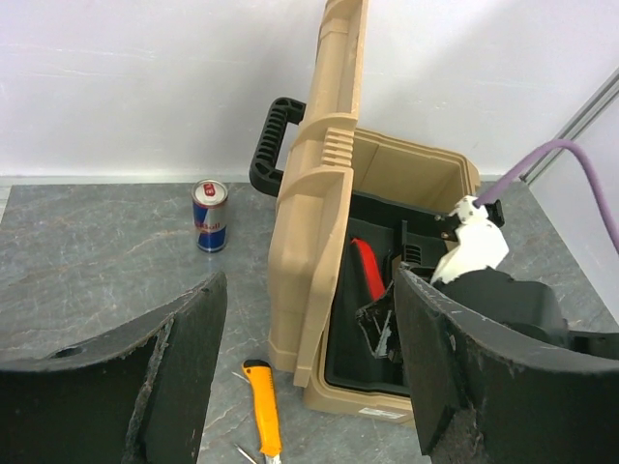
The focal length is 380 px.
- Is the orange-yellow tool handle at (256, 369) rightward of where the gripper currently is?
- No.
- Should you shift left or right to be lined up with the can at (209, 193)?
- Hmm, left.
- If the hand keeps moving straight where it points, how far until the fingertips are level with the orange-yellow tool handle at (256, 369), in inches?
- Looks like 4.7 inches.
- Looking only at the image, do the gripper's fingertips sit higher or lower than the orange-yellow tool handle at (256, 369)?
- In the image, the gripper's fingertips appear higher than the orange-yellow tool handle at (256, 369).
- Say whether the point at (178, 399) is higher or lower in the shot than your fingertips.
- The point at (178, 399) is lower in the shot.
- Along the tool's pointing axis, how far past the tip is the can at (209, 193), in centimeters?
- About 32.6 centimeters along the axis.
